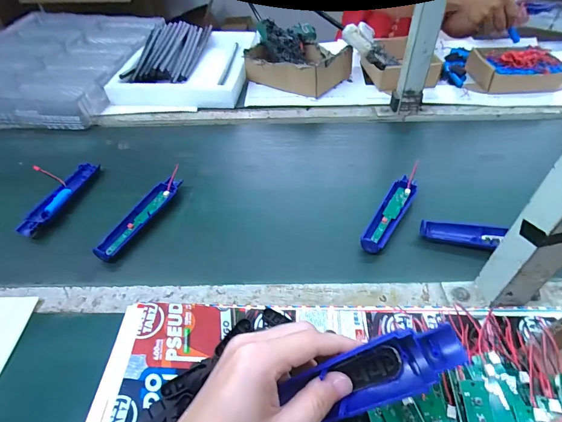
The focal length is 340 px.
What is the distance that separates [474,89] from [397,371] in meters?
0.798

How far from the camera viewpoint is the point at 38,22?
1.095 meters

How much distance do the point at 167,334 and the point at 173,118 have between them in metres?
0.512

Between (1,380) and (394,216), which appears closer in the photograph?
(1,380)

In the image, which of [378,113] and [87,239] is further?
[378,113]

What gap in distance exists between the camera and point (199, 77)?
0.822 m

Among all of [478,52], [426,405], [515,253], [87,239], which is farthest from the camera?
[478,52]

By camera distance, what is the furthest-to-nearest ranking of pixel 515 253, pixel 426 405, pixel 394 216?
pixel 394 216
pixel 515 253
pixel 426 405

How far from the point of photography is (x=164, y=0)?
75.87 inches

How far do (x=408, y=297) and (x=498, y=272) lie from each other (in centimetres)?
10.2

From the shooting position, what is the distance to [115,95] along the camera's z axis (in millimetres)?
760

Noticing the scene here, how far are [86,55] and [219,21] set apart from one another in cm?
169.9

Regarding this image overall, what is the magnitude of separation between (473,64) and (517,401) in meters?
0.775

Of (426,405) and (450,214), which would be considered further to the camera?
(450,214)

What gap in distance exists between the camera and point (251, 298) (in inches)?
16.63

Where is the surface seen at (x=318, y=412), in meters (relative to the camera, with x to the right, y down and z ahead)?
(0.023, 0.127, 0.215)

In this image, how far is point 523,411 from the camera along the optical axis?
266mm

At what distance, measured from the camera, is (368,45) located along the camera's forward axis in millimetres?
784

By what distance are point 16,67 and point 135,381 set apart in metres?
0.928

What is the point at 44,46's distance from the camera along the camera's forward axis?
38.77 inches

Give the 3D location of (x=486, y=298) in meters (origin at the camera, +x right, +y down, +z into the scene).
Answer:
(0.245, 0.104, 0.406)

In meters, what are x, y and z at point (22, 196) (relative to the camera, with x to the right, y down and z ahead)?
(-0.612, -0.034, 0.803)

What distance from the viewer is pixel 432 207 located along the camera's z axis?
1.794 feet
